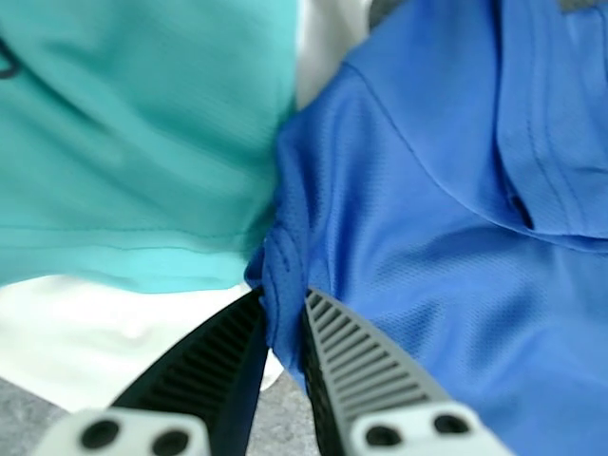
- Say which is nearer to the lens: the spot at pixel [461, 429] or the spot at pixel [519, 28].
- The spot at pixel [461, 429].
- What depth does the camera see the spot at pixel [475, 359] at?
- 15.6 cm.
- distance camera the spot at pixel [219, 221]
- 13.1 cm.
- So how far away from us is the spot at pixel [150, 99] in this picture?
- 11.8 cm.
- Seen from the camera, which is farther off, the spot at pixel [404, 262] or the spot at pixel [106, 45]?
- The spot at pixel [404, 262].
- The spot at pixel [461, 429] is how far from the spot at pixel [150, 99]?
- 10.6 cm.
